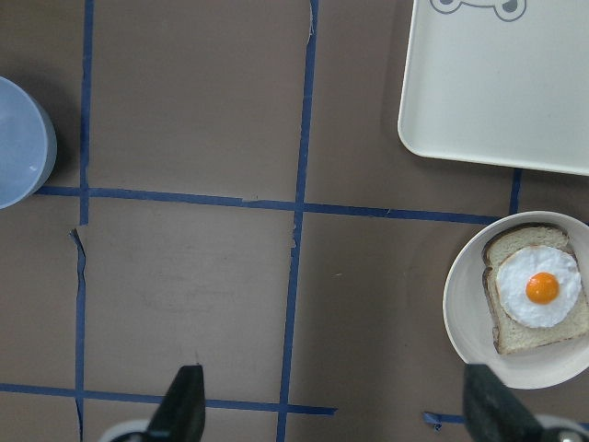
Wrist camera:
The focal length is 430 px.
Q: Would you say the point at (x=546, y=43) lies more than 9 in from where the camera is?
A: yes
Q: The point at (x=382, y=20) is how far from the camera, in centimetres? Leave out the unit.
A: 45.6
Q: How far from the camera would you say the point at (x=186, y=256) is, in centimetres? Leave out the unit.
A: 48.0
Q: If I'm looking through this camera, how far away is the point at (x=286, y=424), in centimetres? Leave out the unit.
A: 50.1
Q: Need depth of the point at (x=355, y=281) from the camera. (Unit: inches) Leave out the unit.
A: 19.1
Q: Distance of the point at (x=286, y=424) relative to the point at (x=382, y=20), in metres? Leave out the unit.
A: 0.466
